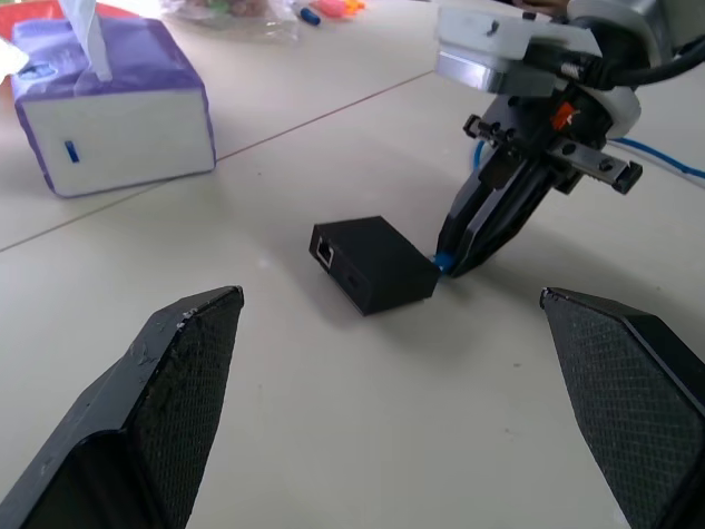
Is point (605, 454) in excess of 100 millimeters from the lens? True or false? false
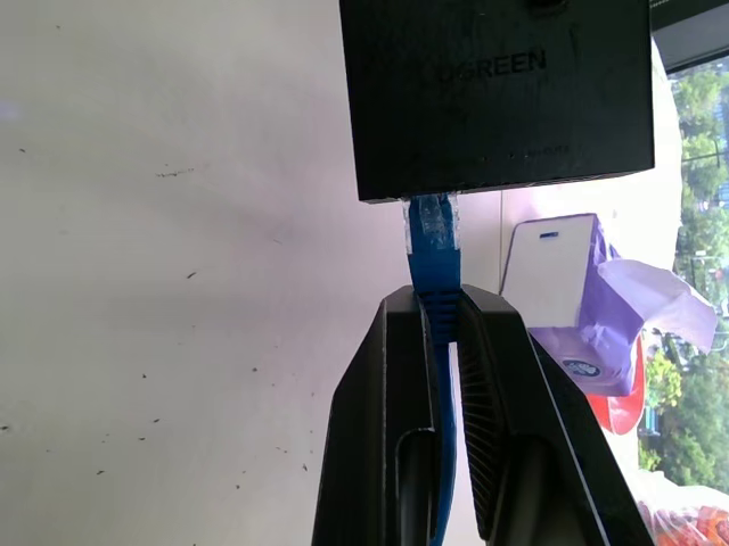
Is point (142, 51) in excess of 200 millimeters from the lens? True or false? false
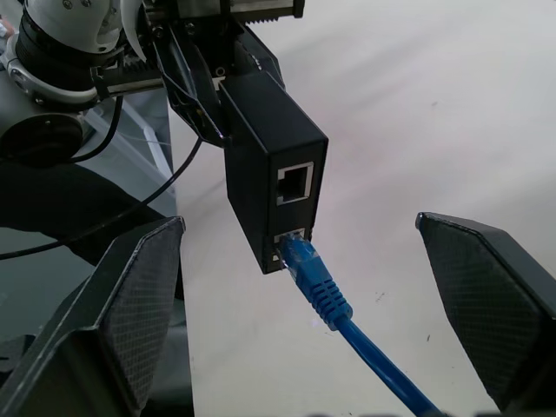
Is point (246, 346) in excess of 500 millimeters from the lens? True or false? false
